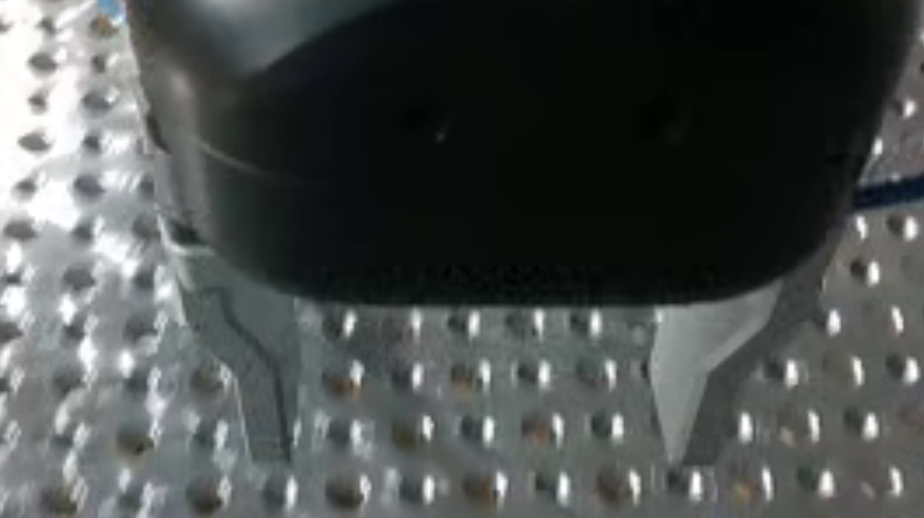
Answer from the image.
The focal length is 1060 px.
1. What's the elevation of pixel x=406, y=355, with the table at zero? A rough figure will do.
0 cm
